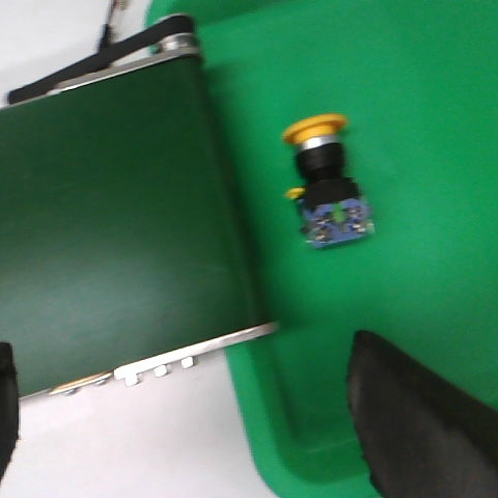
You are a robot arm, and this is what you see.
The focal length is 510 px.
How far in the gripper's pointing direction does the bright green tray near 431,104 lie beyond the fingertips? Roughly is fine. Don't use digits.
ten inches
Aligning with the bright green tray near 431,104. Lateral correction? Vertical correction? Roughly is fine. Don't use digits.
six inches to the right / one inch up
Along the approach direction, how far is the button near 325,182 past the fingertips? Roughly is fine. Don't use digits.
eight inches
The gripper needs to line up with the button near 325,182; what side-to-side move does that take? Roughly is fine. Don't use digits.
three inches to the right
